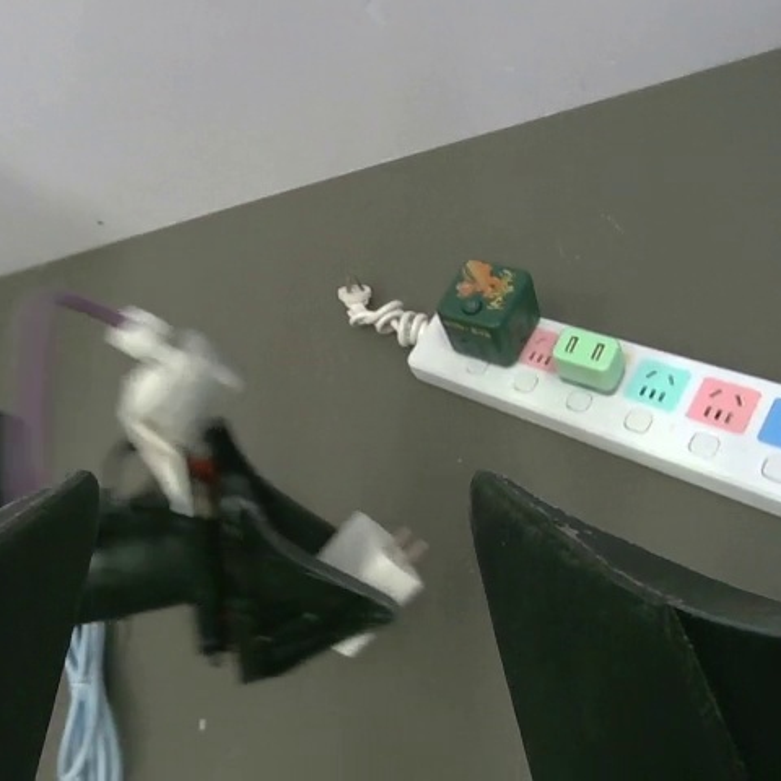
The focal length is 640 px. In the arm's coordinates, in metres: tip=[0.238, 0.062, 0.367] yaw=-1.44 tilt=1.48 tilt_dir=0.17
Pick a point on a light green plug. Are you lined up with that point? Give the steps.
Light green plug: pixel (588, 352)
Going straight down, the gripper lands at: (520, 704)
Gap right in the picture ≈ 0.097 m
Gap up in the picture ≈ 0.200 m
Picture right, in the arm's axes = (cos(yaw), sin(yaw)) = (cos(-1.44), sin(-1.44)) = (0.130, -0.991)
Picture up, in the arm's axes = (-sin(yaw), cos(yaw)) = (0.991, 0.130)
Move = gap right × picture right + gap up × picture up = 0.097 × (0.130, -0.991) + 0.200 × (0.991, 0.130) = (0.211, -0.070) m
Target = tip + move = (0.238, 0.062) + (0.211, -0.070) = (0.449, -0.008) m
Length of the move = √(0.211² + (-0.070)²) = 0.222 m
Lined up (within 0.02 m)? 0.222 ≥ 0.02, so no
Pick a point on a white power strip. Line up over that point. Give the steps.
White power strip: pixel (625, 409)
Going straight down, the gripper lands at: (520, 704)
Gap right in the picture ≈ 0.113 m
Gap up in the picture ≈ 0.177 m
Picture right, in the arm's axes = (cos(yaw), sin(yaw)) = (cos(-1.44), sin(-1.44)) = (0.130, -0.991)
Picture up, in the arm's axes = (-sin(yaw), cos(yaw)) = (0.991, 0.130)
Move = gap right × picture right + gap up × picture up = 0.113 × (0.130, -0.991) + 0.177 × (0.991, 0.130) = (0.190, -0.089) m
Target = tip + move = (0.238, 0.062) + (0.190, -0.089) = (0.428, -0.027) m
Length of the move = √(0.190² + (-0.089)²) = 0.210 m
Lined up before the move (within 0.02 m)? 0.210 ≥ 0.02, so no
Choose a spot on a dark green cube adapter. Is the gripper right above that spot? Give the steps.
Dark green cube adapter: pixel (487, 311)
Going straight down, the gripper lands at: (520, 704)
Gap right in the picture ≈ 0.039 m (measured in the arm's xy plane; from this camera angle, the point appears left of the landing spot)
Gap up in the picture ≈ 0.246 m
Picture right, in the arm's axes = (cos(yaw), sin(yaw)) = (cos(-1.44), sin(-1.44)) = (0.130, -0.991)
Picture up, in the arm's axes = (-sin(yaw), cos(yaw)) = (0.991, 0.130)
Move = gap right × picture right + gap up × picture up = 0.039 × (0.130, -0.991) + 0.246 × (0.991, 0.130) = (0.249, -0.007) m
Target = tip + move = (0.238, 0.062) + (0.249, -0.007) = (0.487, 0.055) m
Length of the move = √(0.249² + (-0.007)²) = 0.249 m
Lined up (within 0.02 m)? 0.249 ≥ 0.02, so no
